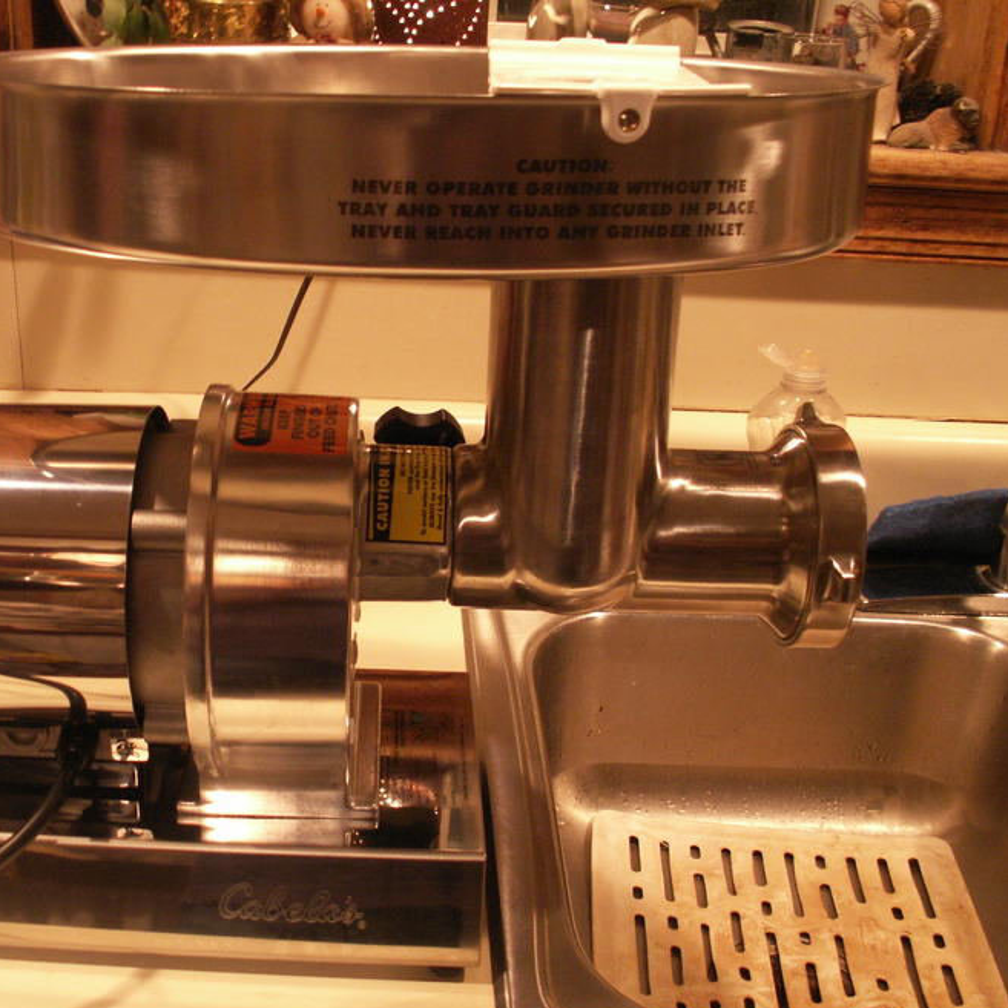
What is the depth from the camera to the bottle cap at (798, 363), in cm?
98.5
